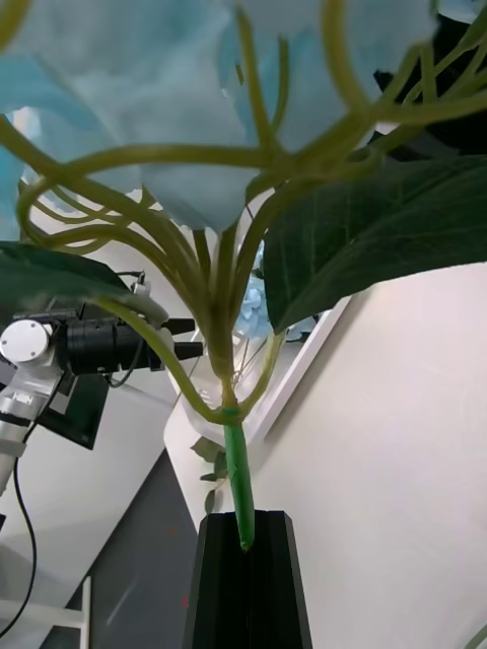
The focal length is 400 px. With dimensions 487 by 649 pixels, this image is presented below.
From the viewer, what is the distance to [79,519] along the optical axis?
8.052ft

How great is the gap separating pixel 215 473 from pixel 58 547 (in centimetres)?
232.1

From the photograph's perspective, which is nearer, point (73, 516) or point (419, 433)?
point (419, 433)

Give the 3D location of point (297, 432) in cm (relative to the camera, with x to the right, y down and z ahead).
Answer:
(9.0, 16.2, 60.4)

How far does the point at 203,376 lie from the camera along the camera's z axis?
2.712ft

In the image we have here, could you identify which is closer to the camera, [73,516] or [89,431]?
[89,431]

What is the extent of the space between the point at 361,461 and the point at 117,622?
2373 millimetres

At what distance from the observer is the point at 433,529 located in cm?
38.2

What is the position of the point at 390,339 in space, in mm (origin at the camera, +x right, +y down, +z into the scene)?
(206, 18, 541)

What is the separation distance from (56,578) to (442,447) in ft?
9.55

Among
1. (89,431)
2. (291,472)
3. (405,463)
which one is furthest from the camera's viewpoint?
(89,431)

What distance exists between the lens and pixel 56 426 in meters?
1.21

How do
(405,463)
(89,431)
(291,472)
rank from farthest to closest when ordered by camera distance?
(89,431) → (291,472) → (405,463)

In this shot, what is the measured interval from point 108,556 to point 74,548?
23.8 cm

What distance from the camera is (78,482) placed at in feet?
7.78

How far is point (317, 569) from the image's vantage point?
0.47 metres

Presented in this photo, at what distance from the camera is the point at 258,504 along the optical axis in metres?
0.60

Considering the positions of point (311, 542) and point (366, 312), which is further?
point (366, 312)

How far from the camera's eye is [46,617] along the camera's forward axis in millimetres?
2392

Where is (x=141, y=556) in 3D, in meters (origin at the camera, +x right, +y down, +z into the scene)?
(-0.554, 1.318, 2.260)

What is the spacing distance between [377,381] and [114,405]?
204.8cm

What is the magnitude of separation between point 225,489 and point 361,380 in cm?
31.1

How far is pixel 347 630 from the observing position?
405 millimetres
